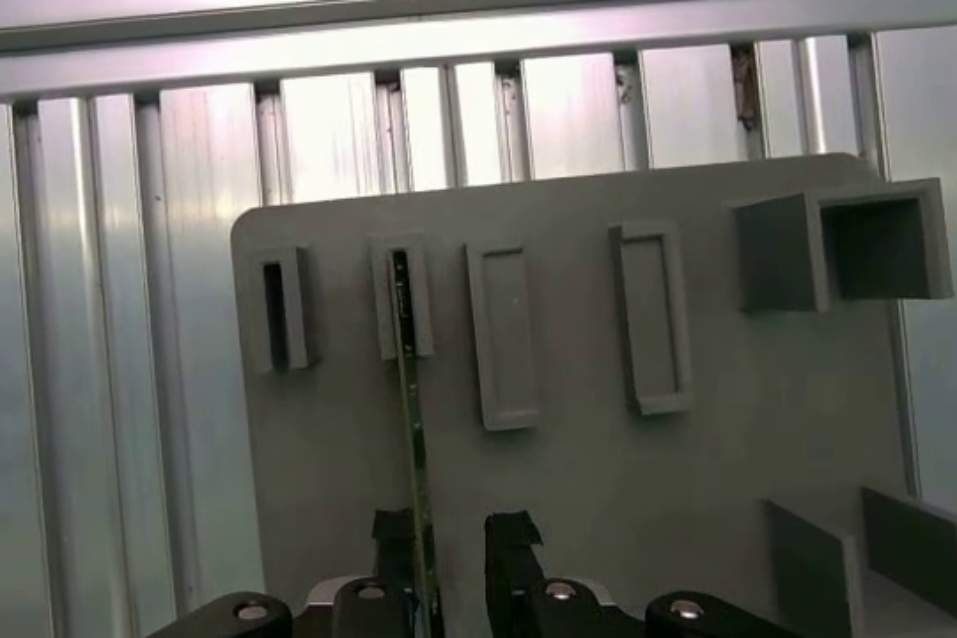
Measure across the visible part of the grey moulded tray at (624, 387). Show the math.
True span: about 20.8 cm
Edges: (254, 458), (900, 402)
Span in the image = sqrt((900 - 254)^2 + (458 - 402)^2) = 648 px
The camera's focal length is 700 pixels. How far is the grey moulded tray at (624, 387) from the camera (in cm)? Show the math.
Depth = focal length * true span / span in the image = 700 * 20.8 / 648 = 22.5 cm
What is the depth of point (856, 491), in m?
0.222
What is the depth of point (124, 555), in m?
0.227
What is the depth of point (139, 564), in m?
0.227
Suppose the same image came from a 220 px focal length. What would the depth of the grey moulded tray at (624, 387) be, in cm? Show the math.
Depth = focal length * true span / span in the image = 220 * 20.8 / 648 = 7.1 cm
